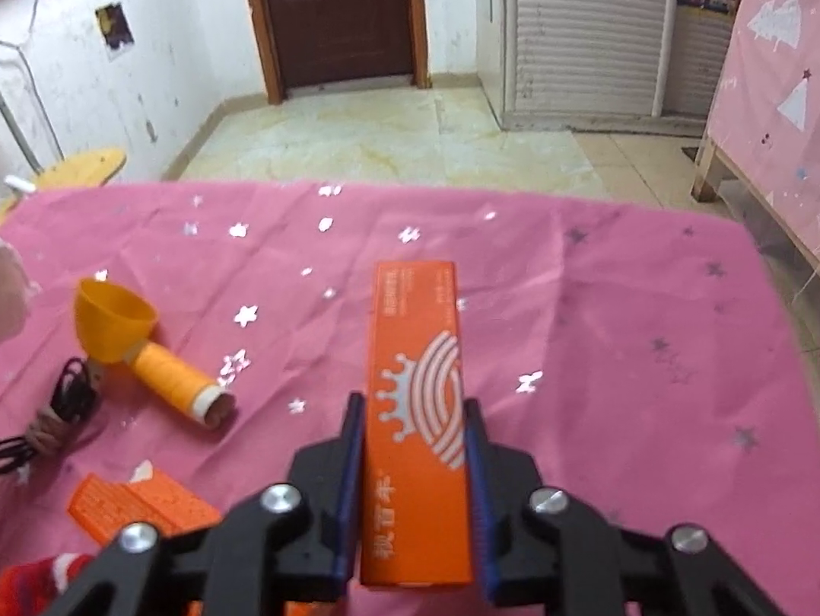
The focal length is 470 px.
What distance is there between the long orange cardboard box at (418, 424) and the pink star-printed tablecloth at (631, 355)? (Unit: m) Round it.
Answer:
0.11
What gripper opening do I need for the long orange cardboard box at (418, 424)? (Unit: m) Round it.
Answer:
0.02
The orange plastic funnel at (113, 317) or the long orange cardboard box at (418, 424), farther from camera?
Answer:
orange plastic funnel
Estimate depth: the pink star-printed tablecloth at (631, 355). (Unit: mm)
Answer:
171
